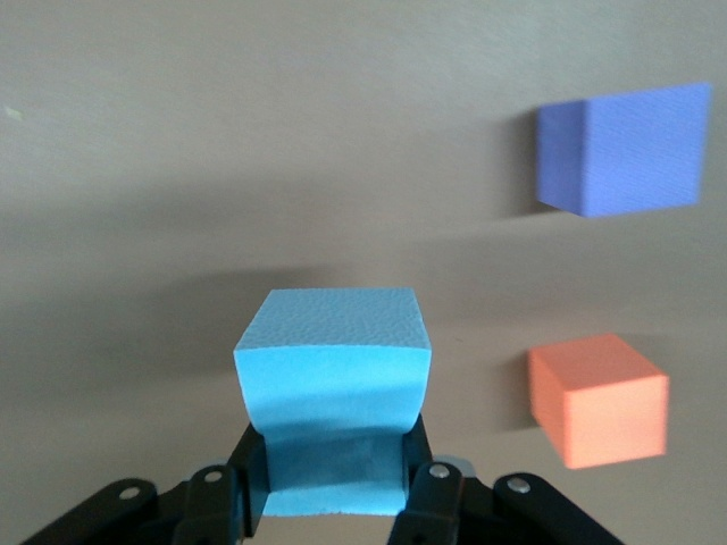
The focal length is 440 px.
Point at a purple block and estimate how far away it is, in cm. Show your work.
Location: (624, 149)
Opposite edges: (617, 94), (633, 211)
Span in the image = sqrt((633 - 617)^2 + (211 - 94)^2) = 118 px
Real span ≈ 5.9 cm
Depth = focal length * real span / span in the image = 440 * 5.9 / 118 = 22.0 cm
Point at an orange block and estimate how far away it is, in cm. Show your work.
Location: (599, 397)
Opposite edges: (531, 412), (669, 388)
Span in the image = sqrt((669 - 531)^2 + (412 - 388)^2) = 140 px
Real span ≈ 9.1 cm
Depth = focal length * real span / span in the image = 440 * 9.1 / 140 = 28.6 cm
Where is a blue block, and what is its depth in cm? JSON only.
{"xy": [332, 376], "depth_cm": 13.2}
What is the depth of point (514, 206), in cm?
28.7
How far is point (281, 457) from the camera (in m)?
0.139
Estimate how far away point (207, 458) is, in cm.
34.1
